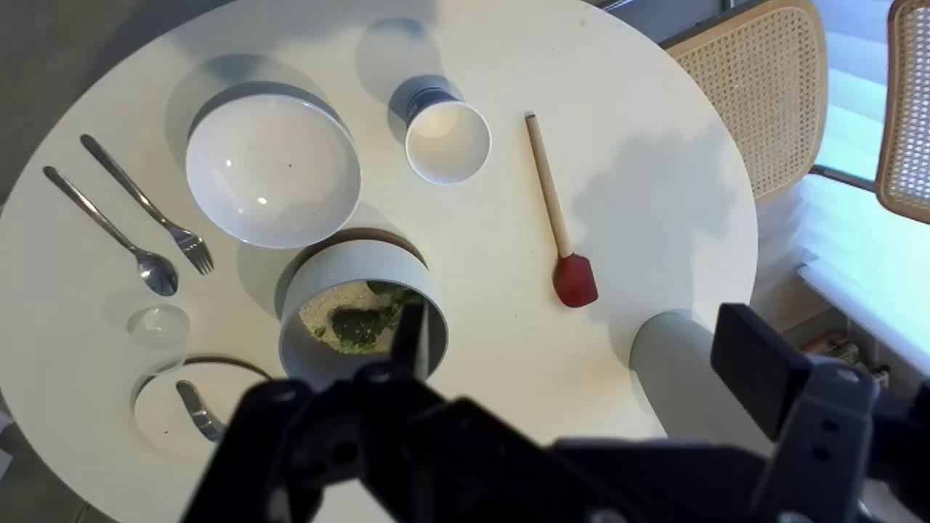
### how far is the white bowl located at <272, 158> from the silver fork located at <192, 244> in real life
Use centimetres. Reply in plain English.
roughly 15.6 centimetres

### What's the minimum gripper opening that fits around the white bowl located at <272, 158> (centimetres)? Reply in plain English.
Roughly 18.0 centimetres.

### Distance between the cup located at <447, 142> and the silver spoon located at <156, 269> please
Use centimetres. Reply in plain English.
Approximately 38.8 centimetres.

